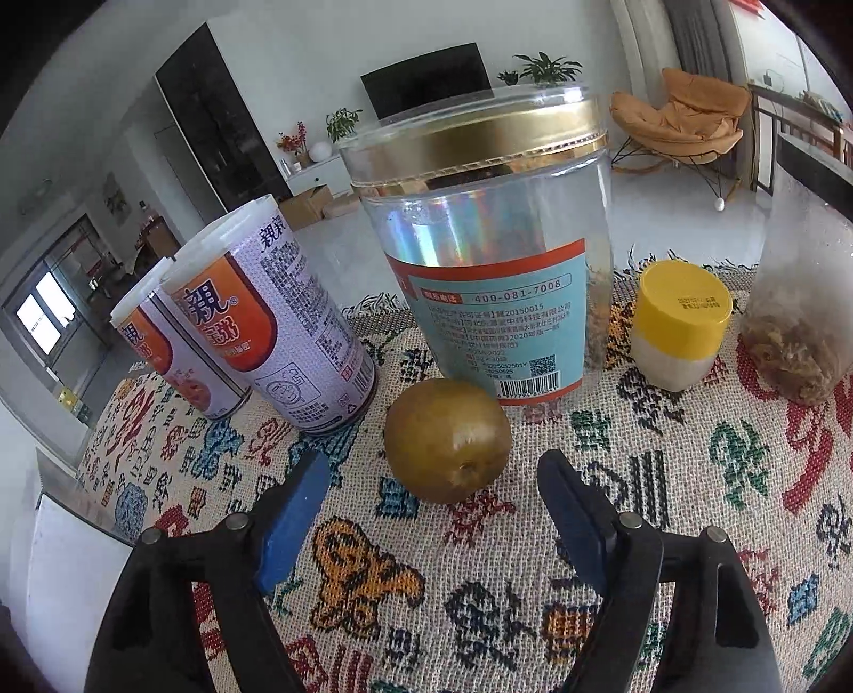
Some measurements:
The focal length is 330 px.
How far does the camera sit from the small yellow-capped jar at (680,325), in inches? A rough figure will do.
It's roughly 4 inches from the lens.
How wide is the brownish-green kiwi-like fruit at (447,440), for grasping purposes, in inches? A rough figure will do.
I'd say 2 inches.
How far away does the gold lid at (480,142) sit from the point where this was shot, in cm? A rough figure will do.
Looks like 6 centimetres.
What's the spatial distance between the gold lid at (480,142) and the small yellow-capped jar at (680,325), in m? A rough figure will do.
That's roughly 0.10 metres.
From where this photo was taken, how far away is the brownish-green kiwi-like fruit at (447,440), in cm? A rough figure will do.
It's roughly 10 centimetres from the lens.
